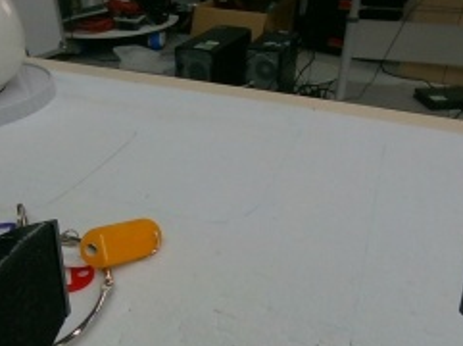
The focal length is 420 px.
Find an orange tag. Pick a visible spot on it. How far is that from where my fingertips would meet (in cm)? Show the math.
Where the fingertips would meet: pixel (252, 242), depth ≈ 11.2 cm
Orange tag: pixel (118, 243), depth ≈ 22.6 cm
Forward = object depth - fingertip depth = 22.6 - 11.2 = 11.4 cm
Right of the fingertips ≈ -6.3 cm
Down from the fingertips ≈ 0.7 cm
Distance = sqrt(forward^2 + right^2 + down^2) = sqrt(11.4^2 + (-6.3)^2 + 0.7^2) = 13.0 cm
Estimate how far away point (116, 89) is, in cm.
44.7
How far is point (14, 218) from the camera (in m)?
0.270
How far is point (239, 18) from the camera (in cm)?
235.4
